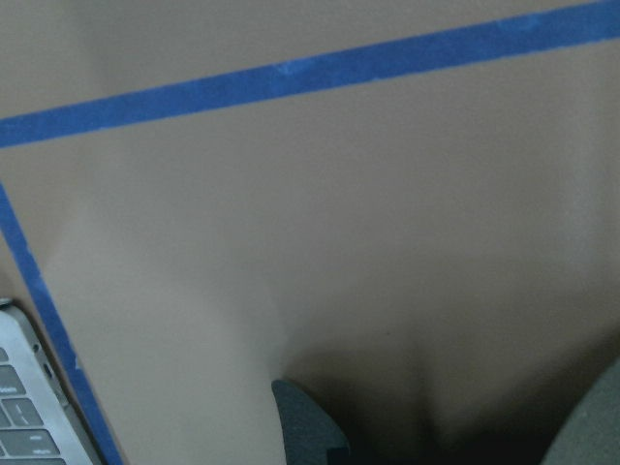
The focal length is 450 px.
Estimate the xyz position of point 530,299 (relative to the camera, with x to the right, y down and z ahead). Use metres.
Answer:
(0.074, 0.023, 0.150)

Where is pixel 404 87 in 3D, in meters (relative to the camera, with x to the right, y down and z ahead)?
(0.028, -0.042, 0.131)

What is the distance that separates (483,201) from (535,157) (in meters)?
0.019

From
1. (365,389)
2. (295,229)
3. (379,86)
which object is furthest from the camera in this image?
(365,389)

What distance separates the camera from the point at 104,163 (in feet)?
0.523

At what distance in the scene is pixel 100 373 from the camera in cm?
20.2

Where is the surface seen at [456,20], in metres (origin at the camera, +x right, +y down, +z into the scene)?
(0.040, -0.058, 0.123)

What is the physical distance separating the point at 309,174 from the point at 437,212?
0.142 feet

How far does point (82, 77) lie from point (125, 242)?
0.198 feet

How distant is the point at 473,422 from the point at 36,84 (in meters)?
0.202

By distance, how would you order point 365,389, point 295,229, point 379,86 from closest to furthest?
point 379,86 < point 295,229 < point 365,389

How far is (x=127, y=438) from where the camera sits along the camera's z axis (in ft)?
0.708

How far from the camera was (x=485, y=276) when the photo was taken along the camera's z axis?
0.150 metres

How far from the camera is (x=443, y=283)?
6.05 inches

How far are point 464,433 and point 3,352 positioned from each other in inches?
7.76

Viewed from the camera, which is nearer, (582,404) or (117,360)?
(582,404)

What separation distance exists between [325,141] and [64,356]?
0.155 m

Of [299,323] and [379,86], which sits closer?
[379,86]

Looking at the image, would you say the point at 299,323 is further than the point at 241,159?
Yes

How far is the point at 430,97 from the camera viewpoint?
131 mm

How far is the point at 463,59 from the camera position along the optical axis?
0.126 meters

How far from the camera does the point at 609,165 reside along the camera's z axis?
130 mm

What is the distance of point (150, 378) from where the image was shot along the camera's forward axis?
19.7cm
